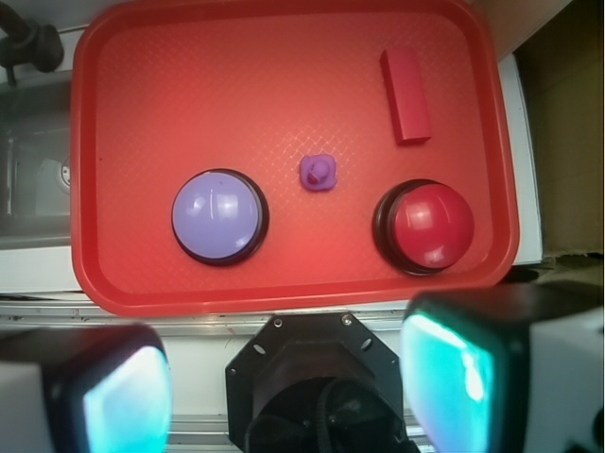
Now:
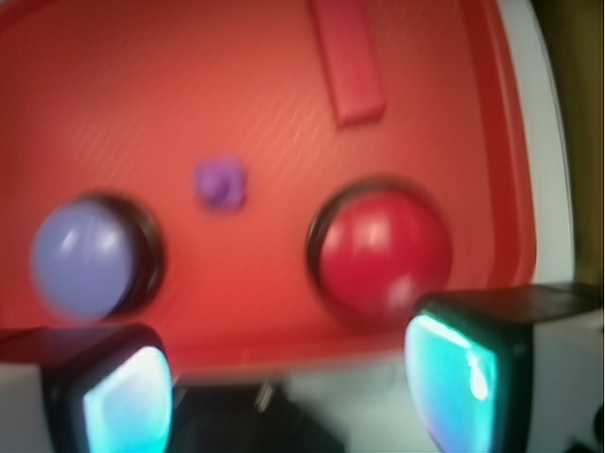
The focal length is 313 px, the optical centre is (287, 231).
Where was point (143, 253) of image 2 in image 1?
[261, 216]
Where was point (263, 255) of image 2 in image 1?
[341, 227]
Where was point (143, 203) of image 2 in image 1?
[254, 182]
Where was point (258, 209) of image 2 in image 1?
[340, 195]
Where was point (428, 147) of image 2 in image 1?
[453, 165]
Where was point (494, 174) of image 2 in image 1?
[493, 186]
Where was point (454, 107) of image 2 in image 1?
[470, 141]
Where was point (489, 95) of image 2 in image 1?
[491, 136]
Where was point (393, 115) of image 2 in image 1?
[433, 142]
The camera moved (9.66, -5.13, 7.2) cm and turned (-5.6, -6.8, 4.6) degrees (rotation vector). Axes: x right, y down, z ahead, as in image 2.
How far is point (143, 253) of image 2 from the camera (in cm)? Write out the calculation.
Same point in image 1: (261, 216)
Lens distortion: small
Without the rotation = (261, 216) rotated by (5.6, 6.8, -4.6) degrees = (296, 186)
Disparity in x = 296 - 143 = 153 px
Pixels from centre = 296 - 287 = 9 px
Depth = (focal length * move right - pixels from centre * move ahead) / disparity = (313 * 9.66 - 9 * 7.2) / 153 = (3023.58 - 64.8) / 153 = 2958.78 / 153 = 19.3 cm
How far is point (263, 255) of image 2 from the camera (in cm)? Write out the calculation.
Same point in image 1: (341, 227)
Lens distortion: small
Without the rotation = (341, 227) rotated by (5.6, 6.8, -4.6) degrees = (379, 190)
Disparity in x = 379 - 263 = 116 px
Pixels from centre = 379 - 287 = 92 px
Depth = (focal length * move right - pixels from centre * move ahead) / disparity = (313 * 9.66 - 92 * 7.2) / 116 = (3023.58 - 662.4) / 116 = 2361.18 / 116 = 20.4 cm
